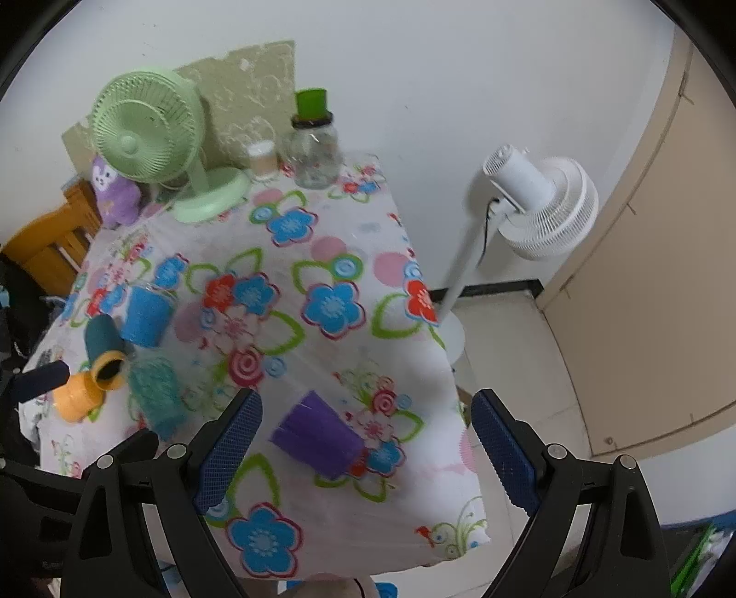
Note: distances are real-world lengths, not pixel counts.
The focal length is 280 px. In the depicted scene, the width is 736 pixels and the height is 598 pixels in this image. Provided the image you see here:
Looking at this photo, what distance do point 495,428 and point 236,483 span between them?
0.279 metres

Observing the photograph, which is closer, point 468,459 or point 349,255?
point 468,459

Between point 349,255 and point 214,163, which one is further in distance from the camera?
point 214,163

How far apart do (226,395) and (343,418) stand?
5.49 inches

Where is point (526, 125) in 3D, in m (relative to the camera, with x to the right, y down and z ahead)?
(0.416, -0.487, 0.521)

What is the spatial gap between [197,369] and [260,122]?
19.35 inches

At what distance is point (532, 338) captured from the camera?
45.85 inches

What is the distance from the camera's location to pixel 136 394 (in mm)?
226

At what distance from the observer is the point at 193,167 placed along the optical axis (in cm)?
40.2

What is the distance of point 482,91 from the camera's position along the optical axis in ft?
1.471

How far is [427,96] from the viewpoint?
463 millimetres

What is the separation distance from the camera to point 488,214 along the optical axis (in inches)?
23.52

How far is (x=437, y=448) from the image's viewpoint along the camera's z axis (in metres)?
0.273

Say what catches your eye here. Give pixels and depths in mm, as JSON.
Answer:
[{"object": "floral cloth", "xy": [322, 258], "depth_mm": 399}]

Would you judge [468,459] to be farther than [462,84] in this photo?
No

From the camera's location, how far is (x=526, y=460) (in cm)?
6.7

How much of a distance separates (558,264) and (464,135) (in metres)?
0.862

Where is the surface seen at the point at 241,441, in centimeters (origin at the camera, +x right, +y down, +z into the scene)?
(-4.6, 4.7, 9.1)
